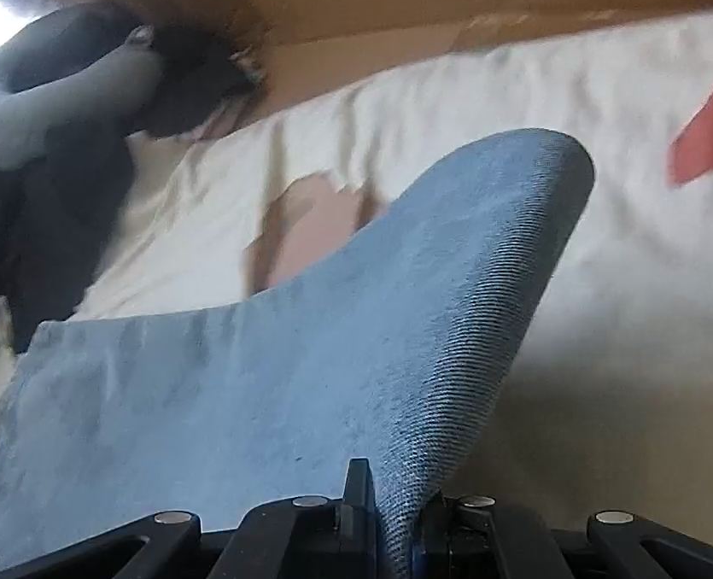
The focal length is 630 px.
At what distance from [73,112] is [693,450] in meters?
0.666

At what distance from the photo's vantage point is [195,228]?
0.559 m

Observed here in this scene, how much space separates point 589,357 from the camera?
0.269m

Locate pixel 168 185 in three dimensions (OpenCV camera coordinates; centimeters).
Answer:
(-18.5, -10.3, 60.9)

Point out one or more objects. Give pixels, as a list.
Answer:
- jeans [314, 358]

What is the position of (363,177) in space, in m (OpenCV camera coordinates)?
(0.004, -0.078, 0.441)

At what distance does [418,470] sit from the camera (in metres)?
0.109

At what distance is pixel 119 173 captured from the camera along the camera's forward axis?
617 mm

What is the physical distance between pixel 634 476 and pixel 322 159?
1.103ft

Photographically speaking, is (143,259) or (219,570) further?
(143,259)

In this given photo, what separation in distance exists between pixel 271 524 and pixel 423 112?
1.304 ft

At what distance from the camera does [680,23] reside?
1.102ft

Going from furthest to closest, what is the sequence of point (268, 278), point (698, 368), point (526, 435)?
point (268, 278)
point (526, 435)
point (698, 368)

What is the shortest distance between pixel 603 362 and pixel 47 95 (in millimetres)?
646

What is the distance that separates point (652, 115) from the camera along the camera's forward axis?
0.321m

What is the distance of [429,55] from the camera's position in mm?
532

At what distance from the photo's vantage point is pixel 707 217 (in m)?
0.268

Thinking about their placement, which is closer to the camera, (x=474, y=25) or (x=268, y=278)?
(x=268, y=278)
